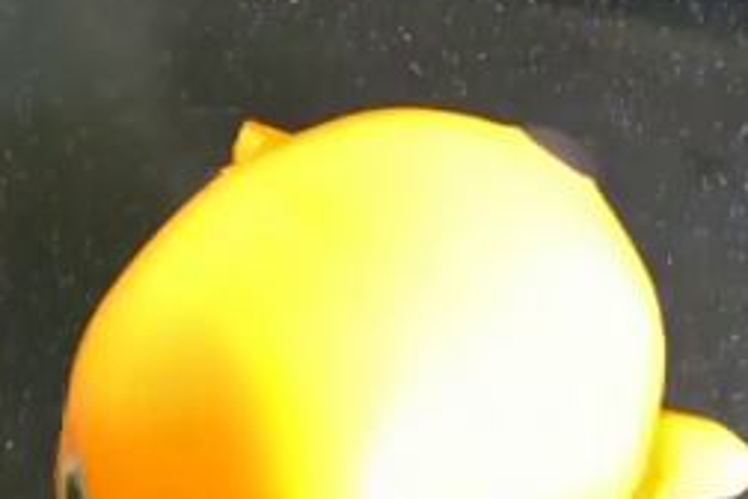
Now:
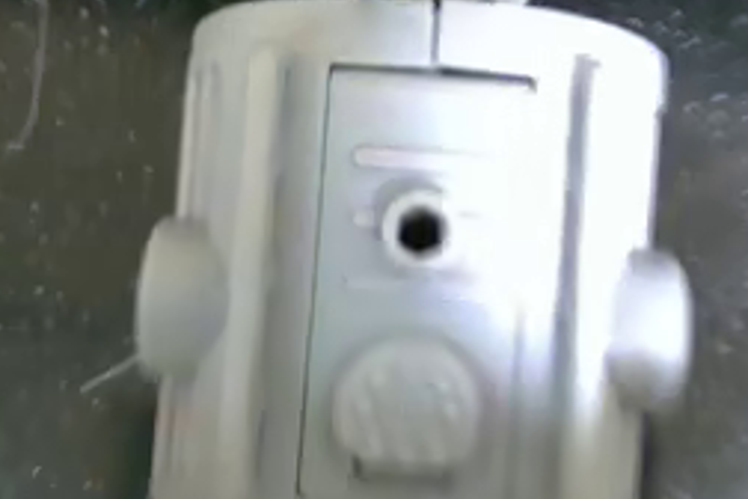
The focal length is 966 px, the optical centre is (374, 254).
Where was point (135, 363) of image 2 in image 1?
out of view
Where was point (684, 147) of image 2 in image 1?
out of view
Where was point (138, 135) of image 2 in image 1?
out of view
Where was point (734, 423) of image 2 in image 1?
out of view
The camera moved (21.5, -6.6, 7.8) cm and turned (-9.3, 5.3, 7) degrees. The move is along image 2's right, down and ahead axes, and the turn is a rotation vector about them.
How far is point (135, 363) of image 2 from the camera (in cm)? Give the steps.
Same point in image 1: out of view, so can't triangulate
Depth by eye ≈ 14.4 cm
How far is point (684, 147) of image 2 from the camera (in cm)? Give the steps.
Same point in image 1: out of view, so can't triangulate
Depth by eye ≈ 14.8 cm
